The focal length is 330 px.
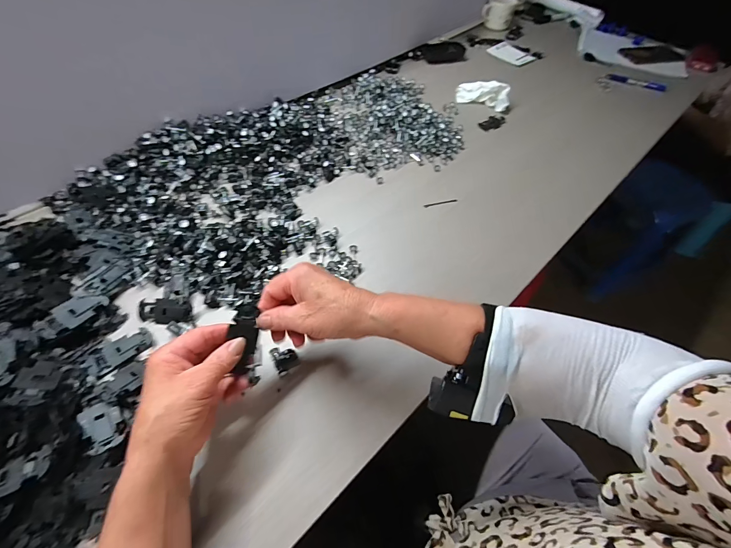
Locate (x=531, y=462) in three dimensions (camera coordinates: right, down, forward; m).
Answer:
(0.225, 0.255, 0.448)

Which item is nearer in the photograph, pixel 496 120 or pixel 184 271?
pixel 184 271

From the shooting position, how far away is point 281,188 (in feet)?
1.705

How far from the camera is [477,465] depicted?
50.3 centimetres

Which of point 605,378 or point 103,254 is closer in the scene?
point 605,378

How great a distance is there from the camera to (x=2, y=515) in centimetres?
26.4

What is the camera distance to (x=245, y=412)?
0.342m

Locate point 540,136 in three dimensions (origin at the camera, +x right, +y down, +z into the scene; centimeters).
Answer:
(37.5, -29.4, 70.9)

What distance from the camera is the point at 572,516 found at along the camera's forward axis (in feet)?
0.899

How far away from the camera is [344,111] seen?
2.201 ft

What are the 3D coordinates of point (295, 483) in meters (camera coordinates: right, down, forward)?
(-0.066, 0.200, 0.315)

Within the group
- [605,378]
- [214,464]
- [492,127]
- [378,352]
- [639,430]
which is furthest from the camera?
[492,127]

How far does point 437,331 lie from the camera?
27.4 centimetres

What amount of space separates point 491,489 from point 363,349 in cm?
26.9

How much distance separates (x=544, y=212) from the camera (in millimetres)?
491

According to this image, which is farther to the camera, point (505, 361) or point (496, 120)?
point (496, 120)

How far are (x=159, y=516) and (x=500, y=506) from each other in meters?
0.335

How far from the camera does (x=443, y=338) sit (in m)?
0.274

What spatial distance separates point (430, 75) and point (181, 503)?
87.5 cm

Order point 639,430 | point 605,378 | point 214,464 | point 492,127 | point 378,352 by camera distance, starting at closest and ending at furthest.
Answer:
point 639,430, point 605,378, point 214,464, point 378,352, point 492,127

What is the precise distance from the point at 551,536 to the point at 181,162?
62.2 centimetres

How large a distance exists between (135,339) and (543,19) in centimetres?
127.6

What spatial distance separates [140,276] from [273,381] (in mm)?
229
